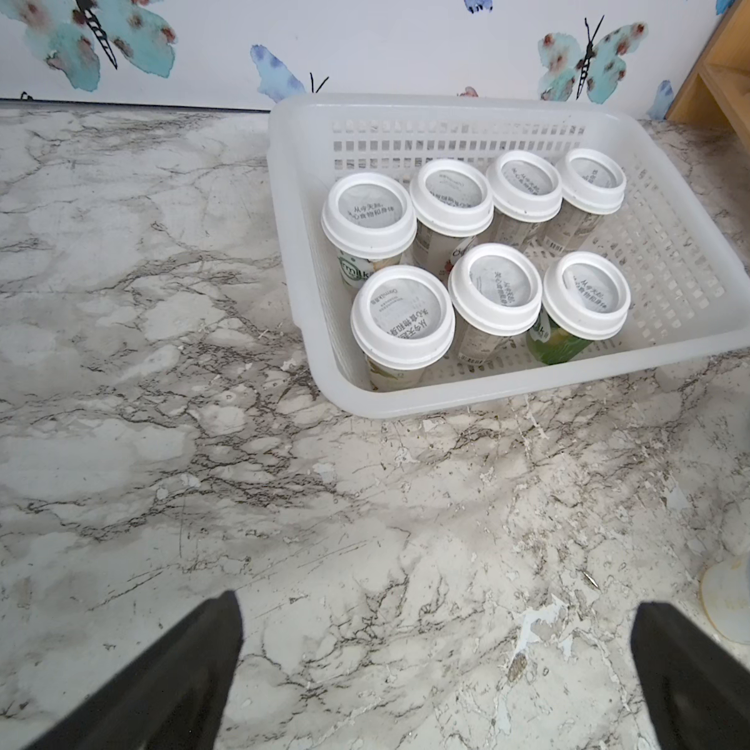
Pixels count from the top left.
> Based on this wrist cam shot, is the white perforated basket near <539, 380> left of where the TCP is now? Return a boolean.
false
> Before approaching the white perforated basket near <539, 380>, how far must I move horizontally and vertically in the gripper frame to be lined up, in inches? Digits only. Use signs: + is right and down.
(2.5, 1.0)
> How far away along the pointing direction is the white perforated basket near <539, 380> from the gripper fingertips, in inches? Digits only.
6.4
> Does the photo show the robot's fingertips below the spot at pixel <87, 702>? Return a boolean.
false
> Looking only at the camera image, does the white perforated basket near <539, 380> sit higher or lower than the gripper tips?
higher
